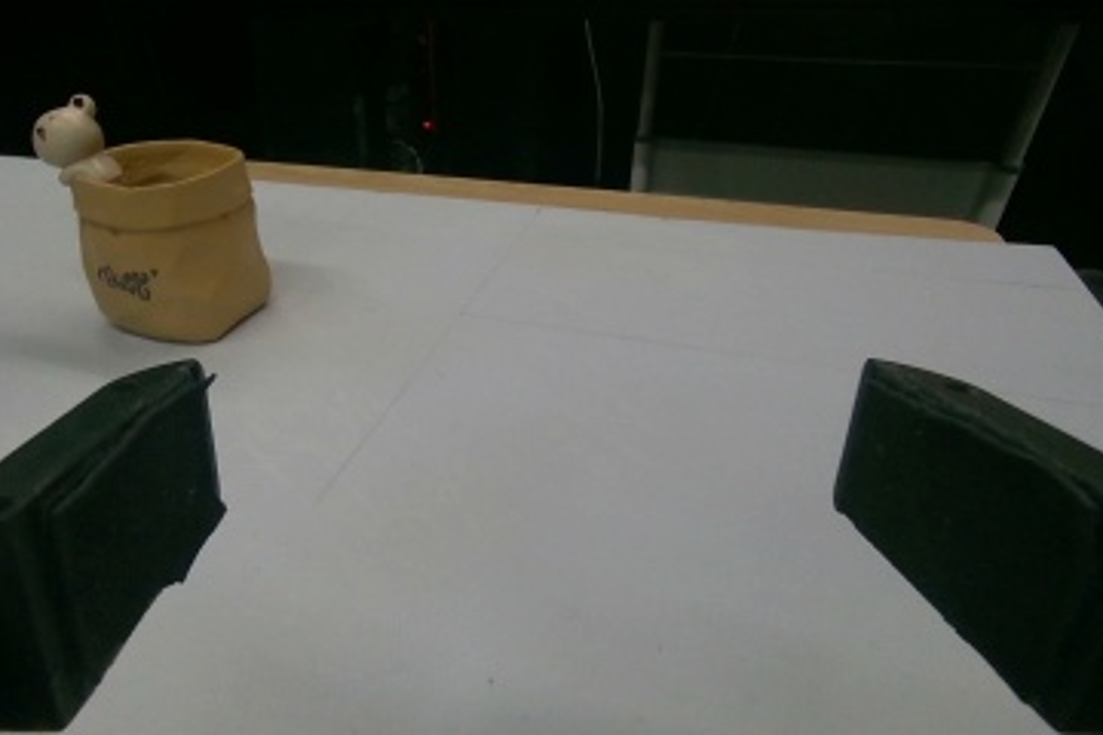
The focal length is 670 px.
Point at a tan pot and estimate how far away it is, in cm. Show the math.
Pixel: (176, 267)
Opposite edges: (85, 257), (254, 229)
Span in pixels = sqrt((254 - 85)**2 + (257 - 229)**2) = 171 px
Physical span ~ 7.6 cm
Distance = focal length * physical span / span in pixels = 670 * 7.6 / 171 = 29.8 cm
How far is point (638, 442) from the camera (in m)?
0.243
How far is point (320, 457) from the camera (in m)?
0.244
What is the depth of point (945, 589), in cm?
7.1
